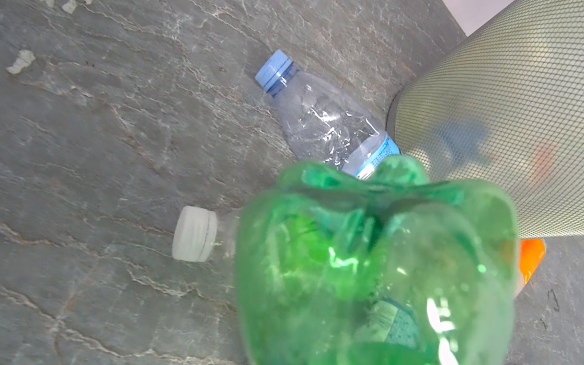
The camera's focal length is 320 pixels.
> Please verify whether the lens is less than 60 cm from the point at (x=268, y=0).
Yes
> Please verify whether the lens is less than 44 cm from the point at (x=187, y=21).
Yes
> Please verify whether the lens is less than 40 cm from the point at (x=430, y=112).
Yes
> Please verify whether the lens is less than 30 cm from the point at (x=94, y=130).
Yes
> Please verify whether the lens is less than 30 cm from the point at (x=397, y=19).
No
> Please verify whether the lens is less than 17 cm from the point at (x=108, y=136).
No
